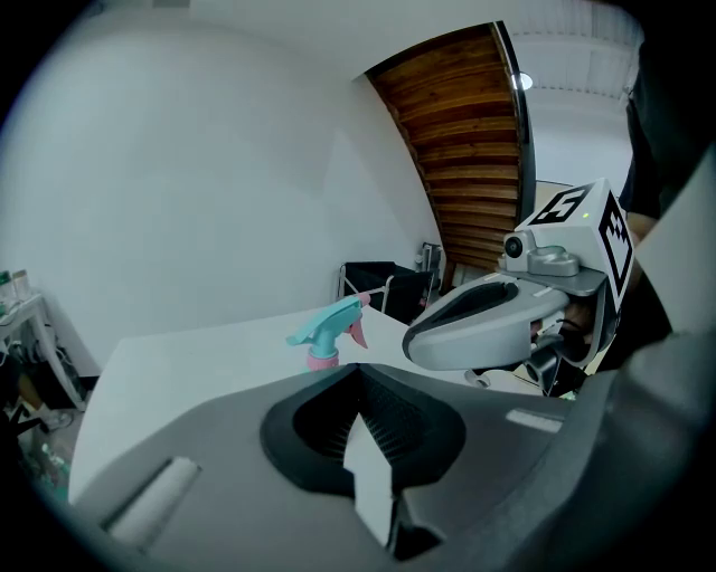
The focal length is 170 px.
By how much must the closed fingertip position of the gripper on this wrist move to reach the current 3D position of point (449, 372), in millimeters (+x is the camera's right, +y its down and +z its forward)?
(201, 161, 225)

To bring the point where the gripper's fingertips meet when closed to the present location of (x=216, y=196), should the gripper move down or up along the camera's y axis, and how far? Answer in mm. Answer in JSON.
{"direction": "up", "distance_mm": 534}

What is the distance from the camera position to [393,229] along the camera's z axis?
6.006 ft

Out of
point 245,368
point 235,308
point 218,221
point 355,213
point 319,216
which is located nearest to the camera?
point 245,368

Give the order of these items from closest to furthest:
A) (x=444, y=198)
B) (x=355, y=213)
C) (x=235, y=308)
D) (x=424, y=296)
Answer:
1. (x=235, y=308)
2. (x=355, y=213)
3. (x=424, y=296)
4. (x=444, y=198)

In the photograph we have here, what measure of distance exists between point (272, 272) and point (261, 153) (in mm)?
777

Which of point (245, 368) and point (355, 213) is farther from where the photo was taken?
point (355, 213)

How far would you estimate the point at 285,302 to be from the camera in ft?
3.956

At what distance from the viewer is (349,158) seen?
1221 mm

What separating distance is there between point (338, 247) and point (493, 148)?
186.7cm

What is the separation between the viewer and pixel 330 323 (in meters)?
0.154

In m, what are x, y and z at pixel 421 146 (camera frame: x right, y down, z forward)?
(0.737, -1.586, 1.615)

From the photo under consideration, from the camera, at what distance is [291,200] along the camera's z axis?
103.5cm

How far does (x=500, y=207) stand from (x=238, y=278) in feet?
9.298

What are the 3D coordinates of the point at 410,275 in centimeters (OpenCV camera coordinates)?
(39.3, -4.0, 126.0)

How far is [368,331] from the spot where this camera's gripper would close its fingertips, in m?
0.398

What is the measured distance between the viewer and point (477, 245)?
2.432 m

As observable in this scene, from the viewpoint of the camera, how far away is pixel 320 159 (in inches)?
42.13

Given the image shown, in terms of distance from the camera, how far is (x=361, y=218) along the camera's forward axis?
1489mm

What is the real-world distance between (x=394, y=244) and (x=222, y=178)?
169.4 cm

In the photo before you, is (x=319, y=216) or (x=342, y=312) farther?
(x=319, y=216)

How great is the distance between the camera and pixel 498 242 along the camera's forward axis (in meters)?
2.172

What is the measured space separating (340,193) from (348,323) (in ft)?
4.390

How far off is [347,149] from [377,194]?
514 mm

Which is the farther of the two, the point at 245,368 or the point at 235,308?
the point at 235,308

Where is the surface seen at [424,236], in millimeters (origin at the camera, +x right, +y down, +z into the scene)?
(973, -659, 2360)

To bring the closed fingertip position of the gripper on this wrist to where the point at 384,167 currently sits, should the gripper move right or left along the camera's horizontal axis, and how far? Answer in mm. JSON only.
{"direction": "right", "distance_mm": 247}
